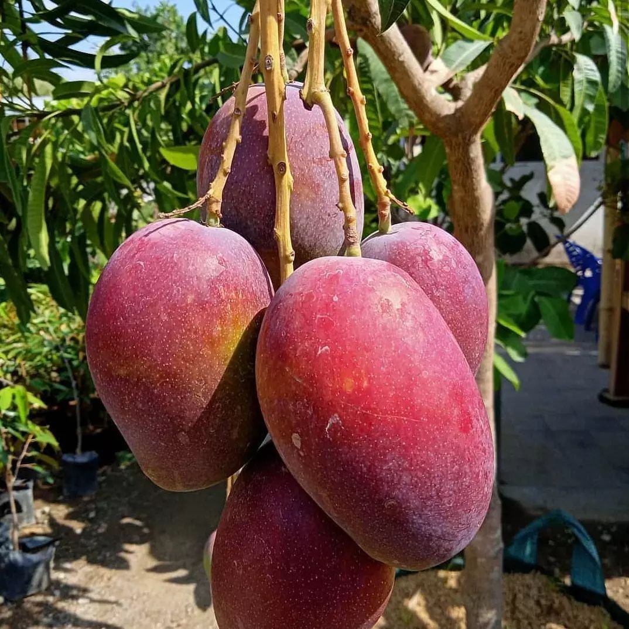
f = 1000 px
* **nearer to lens (the black plastic pot located at x=79, y=474 / the green leaf located at x=39, y=207):** The green leaf.
* **width across the black plastic pot located at x=79, y=474:** 0.5 feet.
